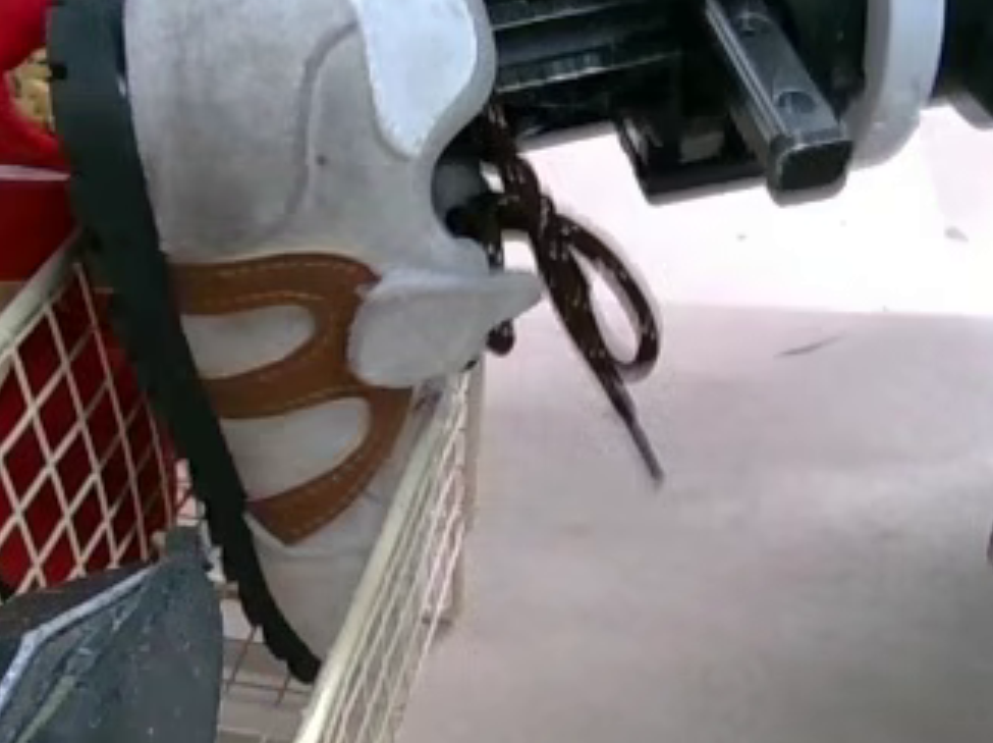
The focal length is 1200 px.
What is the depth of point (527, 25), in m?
0.20
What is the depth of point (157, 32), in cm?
16.6
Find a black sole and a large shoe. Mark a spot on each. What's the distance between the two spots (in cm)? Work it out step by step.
Black sole: pixel (84, 32), depth ~ 16.8 cm
Large shoe: pixel (307, 62), depth ~ 16.7 cm
Offset in the image plane ~ 3.2 cm
Depth offset = 16.8 - 16.7 = 0.1 cm
Straight-line distance = sqrt(offset in the image plane**2 + depth offset**2) = sqrt(3.2**2 + 0.1**2) = 3.2 cm
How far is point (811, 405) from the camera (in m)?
0.42
